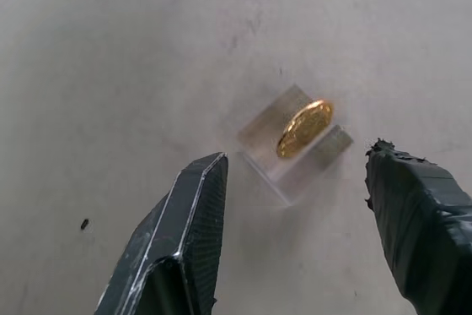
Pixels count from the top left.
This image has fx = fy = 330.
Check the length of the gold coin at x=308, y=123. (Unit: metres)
Approx. 0.027m
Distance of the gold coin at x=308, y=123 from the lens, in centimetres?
Approx. 12.1cm
